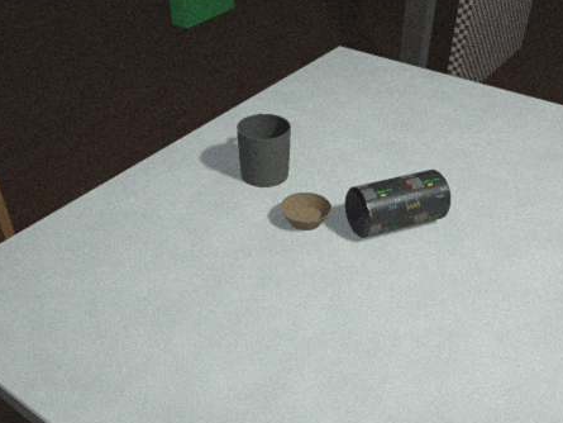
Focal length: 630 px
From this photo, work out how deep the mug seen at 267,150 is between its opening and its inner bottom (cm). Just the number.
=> 8
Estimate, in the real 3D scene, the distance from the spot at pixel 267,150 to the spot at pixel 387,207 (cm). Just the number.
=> 19
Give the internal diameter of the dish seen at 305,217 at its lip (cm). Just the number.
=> 6
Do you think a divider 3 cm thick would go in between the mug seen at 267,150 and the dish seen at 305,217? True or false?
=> true
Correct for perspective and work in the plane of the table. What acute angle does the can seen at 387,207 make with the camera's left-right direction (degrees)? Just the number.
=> 21
